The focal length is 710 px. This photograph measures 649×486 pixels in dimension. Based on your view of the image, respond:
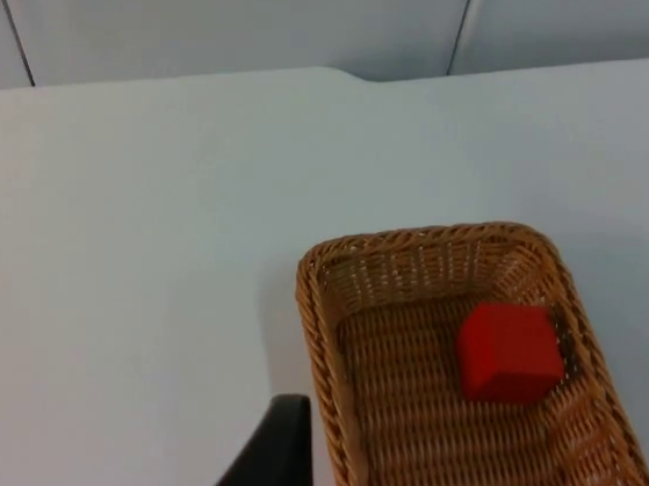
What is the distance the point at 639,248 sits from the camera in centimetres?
58.7

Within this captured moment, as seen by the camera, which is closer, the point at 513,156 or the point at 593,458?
the point at 593,458

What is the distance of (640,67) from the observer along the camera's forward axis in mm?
715

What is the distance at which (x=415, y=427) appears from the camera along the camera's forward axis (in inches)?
18.48

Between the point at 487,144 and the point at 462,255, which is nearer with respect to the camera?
the point at 462,255

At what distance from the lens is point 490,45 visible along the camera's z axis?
27.83 inches

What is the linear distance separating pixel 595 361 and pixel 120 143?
0.408m

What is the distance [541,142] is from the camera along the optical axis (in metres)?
0.646

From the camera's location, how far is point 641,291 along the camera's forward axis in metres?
0.563

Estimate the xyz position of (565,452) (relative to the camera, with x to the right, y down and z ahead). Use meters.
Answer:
(0.156, 0.136, 0.461)

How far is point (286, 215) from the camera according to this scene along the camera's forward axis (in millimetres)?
576

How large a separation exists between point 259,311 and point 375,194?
0.148 m

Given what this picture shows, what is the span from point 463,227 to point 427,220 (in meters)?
0.084

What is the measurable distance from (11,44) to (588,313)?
0.507 metres

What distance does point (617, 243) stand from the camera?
1.929 ft

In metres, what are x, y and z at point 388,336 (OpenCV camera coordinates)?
(0.045, 0.067, 0.506)

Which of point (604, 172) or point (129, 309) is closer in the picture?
point (129, 309)

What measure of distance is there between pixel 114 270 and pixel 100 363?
0.075 m

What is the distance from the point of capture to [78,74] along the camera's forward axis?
0.628 metres

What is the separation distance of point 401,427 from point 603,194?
29.2cm

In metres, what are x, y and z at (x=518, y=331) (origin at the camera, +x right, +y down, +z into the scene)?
(0.125, 0.057, 0.457)
